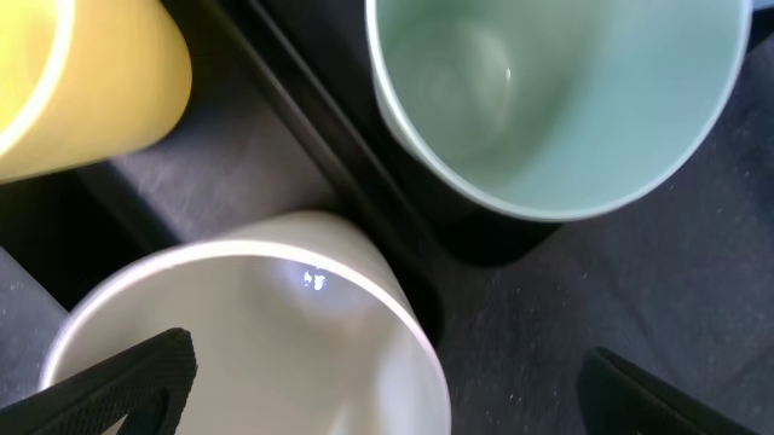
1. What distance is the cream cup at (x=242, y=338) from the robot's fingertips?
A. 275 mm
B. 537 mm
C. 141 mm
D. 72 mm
D
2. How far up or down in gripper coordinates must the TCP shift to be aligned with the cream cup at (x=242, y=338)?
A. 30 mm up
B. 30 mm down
B
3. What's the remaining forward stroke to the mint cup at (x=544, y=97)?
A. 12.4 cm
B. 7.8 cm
B
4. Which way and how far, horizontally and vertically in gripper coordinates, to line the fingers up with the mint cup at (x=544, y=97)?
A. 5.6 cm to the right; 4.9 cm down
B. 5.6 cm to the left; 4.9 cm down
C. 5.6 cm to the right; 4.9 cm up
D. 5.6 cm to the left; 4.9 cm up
C
